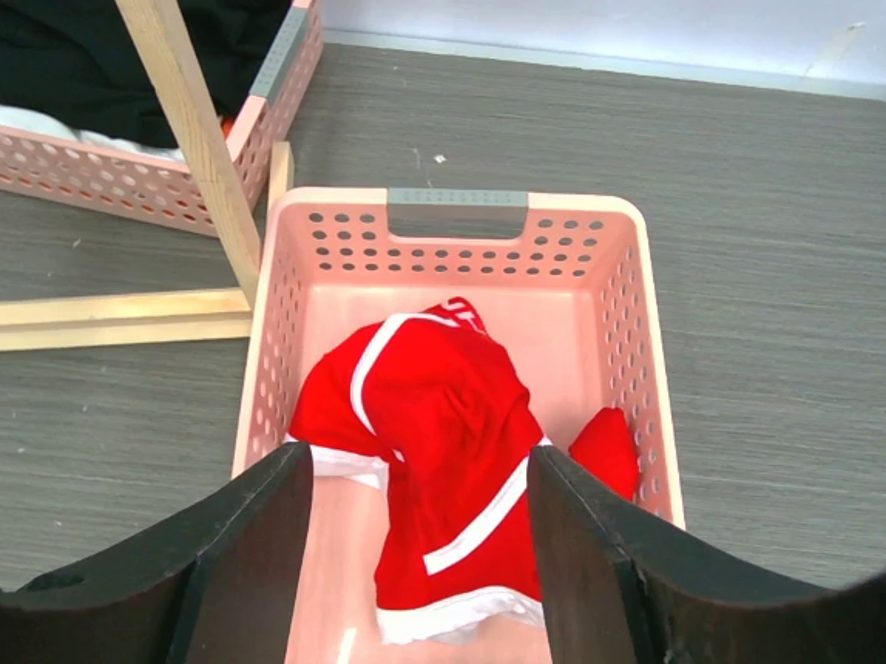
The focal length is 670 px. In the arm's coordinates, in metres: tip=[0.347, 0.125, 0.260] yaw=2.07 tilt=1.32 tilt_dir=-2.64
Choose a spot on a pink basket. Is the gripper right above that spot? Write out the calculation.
Pink basket: at (557, 284)
Spot straight below the gripper: (417, 588)
Error right in the image ≈ 0.091 m
Error up in the image ≈ 0.200 m
Image right, in the arm's axes = (cos(yaw), sin(yaw)) = (cos(2.07), sin(2.07)) = (-0.479, 0.878)
Image up, in the arm's axes = (-sin(yaw), cos(yaw)) = (-0.878, -0.479)
Move = error right × image right + error up × image up = 0.091 × (-0.479, 0.878) + 0.200 × (-0.878, -0.479) = (-0.219, -0.016) m
Target = tip + move = (0.347, 0.125) + (-0.219, -0.016) = (0.128, 0.109) m
Length of the move = √((-0.219)² + (-0.016)²) = 0.220 m
Lined up (within 0.02 m)? 0.220 ≥ 0.02, so no
